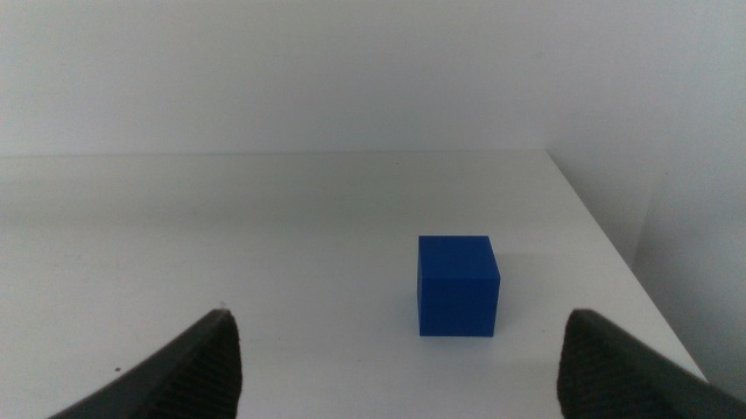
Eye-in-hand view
the blue cube @ column 457, row 288 left-right offset relative to the gripper: 1.8 inches to the right
the blue cube @ column 457, row 288 depth along approach from the fingertips: 7.7 inches
